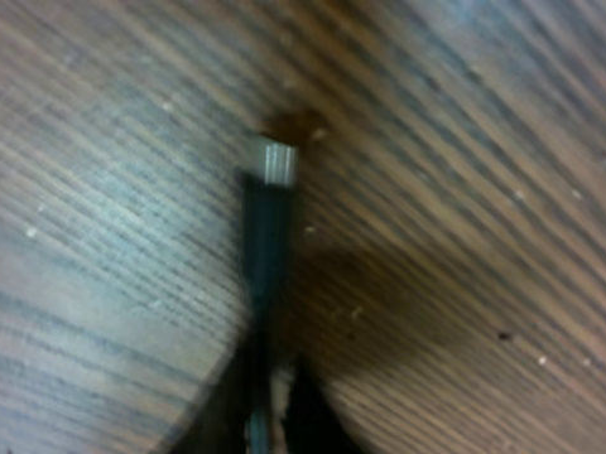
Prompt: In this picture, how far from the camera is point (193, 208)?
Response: Approx. 7.5 cm

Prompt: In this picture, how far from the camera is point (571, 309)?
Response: Approx. 8.5 cm

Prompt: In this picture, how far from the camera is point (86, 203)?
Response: Approx. 7.5 cm

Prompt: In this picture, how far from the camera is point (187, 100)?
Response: Approx. 6.6 cm

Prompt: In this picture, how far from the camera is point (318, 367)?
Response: Approx. 9.3 cm

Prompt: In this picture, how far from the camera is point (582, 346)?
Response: Approx. 8.9 cm

